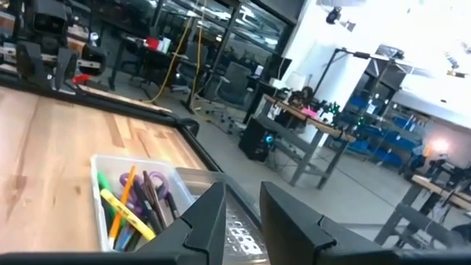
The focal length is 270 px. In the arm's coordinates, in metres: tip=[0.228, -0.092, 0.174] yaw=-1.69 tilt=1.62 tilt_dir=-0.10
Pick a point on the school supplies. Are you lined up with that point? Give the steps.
School supplies: at (127, 209)
Where the gripper would land, going straight down: below the image
Offset right in the image ≈ -0.076 m
Offset up in the image ≈ 0.195 m
Image right, in the arm's axes = (cos(yaw), sin(yaw)) = (cos(-1.69), sin(-1.69)) = (-0.119, -0.993)
Image up, in the arm's axes = (-sin(yaw), cos(yaw)) = (0.993, -0.119)
Move = offset right × image right + offset up × image up = -0.076 × (-0.119, -0.993) + 0.195 × (0.993, -0.119) = (0.203, 0.052) m
Goal = tip + move = (0.228, -0.092) + (0.203, 0.052) = (0.431, -0.040) m
Length of the move = √(0.203² + 0.052²) = 0.210 m
Lined up (within 0.02 m)? 0.210 ≥ 0.02, so no
